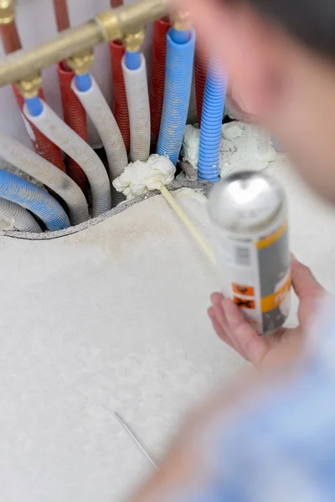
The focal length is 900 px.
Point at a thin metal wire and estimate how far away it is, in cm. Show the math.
Pixel: (136, 440)
Edges: (114, 412), (158, 469)
Apparent span = sqrt((158 - 114)^2 + (469 - 412)^2) = 72 px
True span: about 7.6 cm
Depth = focal length * true span / apparent span = 900 * 7.6 / 72 = 95.0 cm
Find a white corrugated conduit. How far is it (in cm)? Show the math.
Pixel: (105, 130)
Edges: (90, 75), (123, 199)
Apparent span = sqrt((123 - 90)^2 + (199 - 75)^2) = 128 px
True span: about 14.0 cm
Depth = focal length * true span / apparent span = 900 * 14.0 / 128 = 98.4 cm
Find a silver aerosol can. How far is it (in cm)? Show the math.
Pixel: (253, 247)
Edges: (241, 173), (265, 334)
Apparent span = sqrt((265 - 241)^2 + (334 - 173)^2) = 163 px
True span: about 13.2 cm
Depth = focal length * true span / apparent span = 900 * 13.2 / 163 = 72.9 cm
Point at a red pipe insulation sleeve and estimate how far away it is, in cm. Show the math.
Pixel: (158, 77)
Edges: (153, 147), (163, 18)
Apparent span = sqrt((163 - 153)^2 + (147 - 18)^2) = 129 px
True span: about 14.4 cm
Depth = focal length * true span / apparent span = 900 * 14.4 / 129 = 100.5 cm
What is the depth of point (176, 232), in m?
1.073
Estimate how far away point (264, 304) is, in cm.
80.6
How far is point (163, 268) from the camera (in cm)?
105.0
